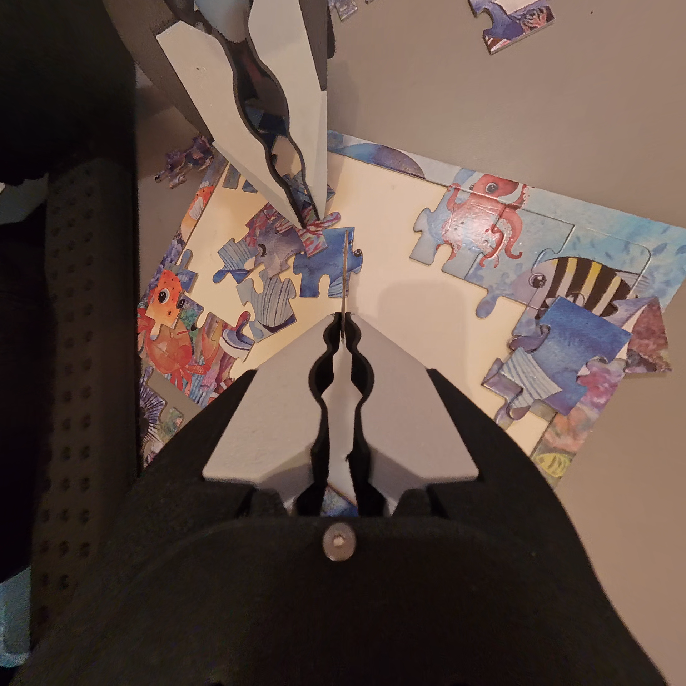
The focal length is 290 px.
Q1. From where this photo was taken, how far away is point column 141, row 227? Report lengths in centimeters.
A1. About 25.1 cm.

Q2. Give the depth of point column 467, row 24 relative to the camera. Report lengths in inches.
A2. Approximately 7.1 in.

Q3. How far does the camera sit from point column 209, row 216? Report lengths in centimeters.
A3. Somewhere near 22.6 cm.

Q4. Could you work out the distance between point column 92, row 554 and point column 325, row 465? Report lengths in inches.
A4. Close to 9.1 in.

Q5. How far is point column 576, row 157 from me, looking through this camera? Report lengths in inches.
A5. Around 5.9 in.

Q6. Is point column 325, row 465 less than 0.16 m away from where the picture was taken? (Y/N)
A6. Y.

